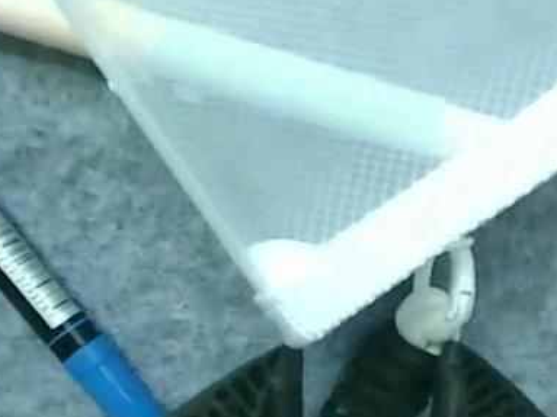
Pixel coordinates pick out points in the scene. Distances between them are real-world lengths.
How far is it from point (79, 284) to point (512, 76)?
0.101 meters

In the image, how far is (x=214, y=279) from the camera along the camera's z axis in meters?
0.142

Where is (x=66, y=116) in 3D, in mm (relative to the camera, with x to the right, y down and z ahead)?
(-44, -19, 144)

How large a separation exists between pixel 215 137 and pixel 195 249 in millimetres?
24

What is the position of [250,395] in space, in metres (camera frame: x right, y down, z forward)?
(-0.005, 0.031, 0.109)

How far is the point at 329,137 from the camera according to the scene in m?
0.133

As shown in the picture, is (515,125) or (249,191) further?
(249,191)

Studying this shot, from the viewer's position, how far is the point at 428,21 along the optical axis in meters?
0.127

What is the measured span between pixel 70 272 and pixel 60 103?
0.036 m

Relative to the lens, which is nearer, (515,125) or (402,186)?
(515,125)

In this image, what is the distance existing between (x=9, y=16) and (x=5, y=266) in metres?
0.050

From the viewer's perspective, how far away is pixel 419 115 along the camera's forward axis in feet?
0.424

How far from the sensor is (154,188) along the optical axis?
0.142 meters

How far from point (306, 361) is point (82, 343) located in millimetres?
47

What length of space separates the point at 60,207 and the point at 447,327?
8.6cm

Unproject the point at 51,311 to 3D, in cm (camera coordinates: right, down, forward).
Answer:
(-4.7, 2.2, 14.2)

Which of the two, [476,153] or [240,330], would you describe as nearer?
[476,153]

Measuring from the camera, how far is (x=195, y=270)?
0.468ft

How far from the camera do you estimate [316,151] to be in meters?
0.134

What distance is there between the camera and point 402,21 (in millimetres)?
128

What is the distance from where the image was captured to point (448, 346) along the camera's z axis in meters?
0.118
